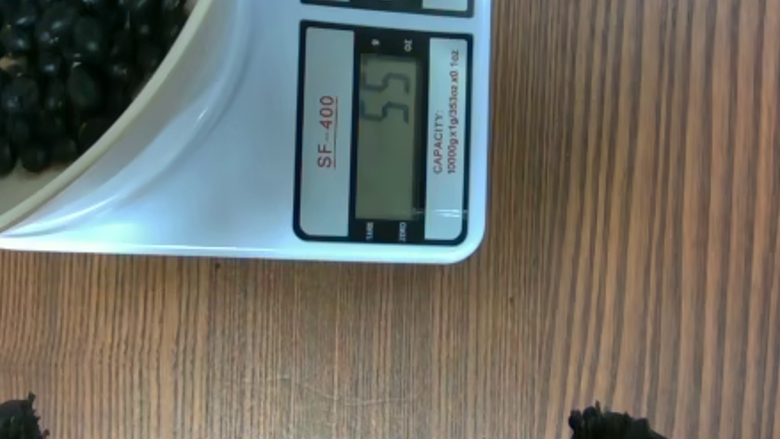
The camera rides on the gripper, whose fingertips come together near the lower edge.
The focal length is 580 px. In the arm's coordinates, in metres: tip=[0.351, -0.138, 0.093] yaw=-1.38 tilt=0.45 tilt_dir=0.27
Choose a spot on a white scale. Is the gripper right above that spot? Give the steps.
White scale: at (315, 160)
Going straight down, the gripper lands at: (331, 329)
Error right in the picture ≈ -0.004 m
Error up in the picture ≈ 0.056 m
Picture right, in the arm's axes = (cos(yaw), sin(yaw)) = (cos(-1.38), sin(-1.38)) = (0.190, -0.982)
Picture up, in the arm's axes = (-sin(yaw), cos(yaw)) = (0.982, 0.190)
Move = error right · picture right + error up · picture up = -0.004 · (0.190, -0.982) + 0.056 · (0.982, 0.190) = (0.054, 0.015) m
Goal = tip + move = (0.351, -0.138) + (0.054, 0.015) = (0.405, -0.123) m
Length of the move = √(0.054² + 0.015²) = 0.056 m
Lined up (within 0.02 m)? 0.056 ≥ 0.02, so no
